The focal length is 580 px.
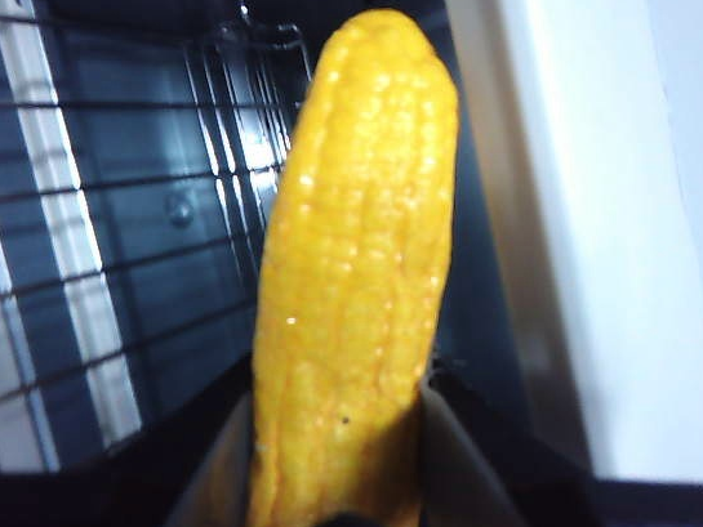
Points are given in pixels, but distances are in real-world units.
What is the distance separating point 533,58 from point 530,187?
2.2cm

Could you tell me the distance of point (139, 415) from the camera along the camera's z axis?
0.216 metres

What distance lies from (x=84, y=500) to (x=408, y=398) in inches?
2.54

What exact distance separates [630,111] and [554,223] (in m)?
0.029

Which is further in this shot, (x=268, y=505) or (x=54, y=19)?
(x=54, y=19)

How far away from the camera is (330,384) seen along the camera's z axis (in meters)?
0.104

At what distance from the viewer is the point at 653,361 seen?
11.1 centimetres

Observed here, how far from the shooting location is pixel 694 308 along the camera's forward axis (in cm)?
11.9

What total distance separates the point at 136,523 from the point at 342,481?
46 mm

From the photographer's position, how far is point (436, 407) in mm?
108

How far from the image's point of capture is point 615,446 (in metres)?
0.106

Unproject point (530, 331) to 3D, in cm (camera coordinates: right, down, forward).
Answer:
(3.4, 1.3, 11.2)

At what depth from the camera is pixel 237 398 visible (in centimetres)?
10.5

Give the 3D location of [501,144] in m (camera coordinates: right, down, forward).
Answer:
(0.027, -0.022, 0.107)

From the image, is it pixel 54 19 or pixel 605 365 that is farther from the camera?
pixel 54 19

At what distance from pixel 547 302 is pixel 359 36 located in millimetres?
59

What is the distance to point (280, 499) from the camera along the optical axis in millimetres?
105

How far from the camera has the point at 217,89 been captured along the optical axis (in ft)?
0.888

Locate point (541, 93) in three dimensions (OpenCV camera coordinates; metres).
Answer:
(0.032, -0.029, 0.099)

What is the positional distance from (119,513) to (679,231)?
111 millimetres
